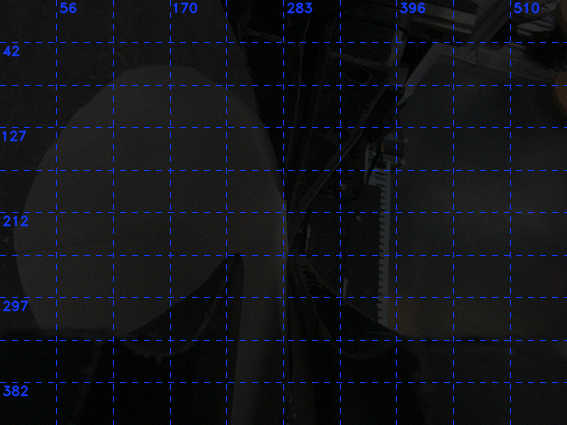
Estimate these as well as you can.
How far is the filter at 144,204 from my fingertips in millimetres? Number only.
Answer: 73
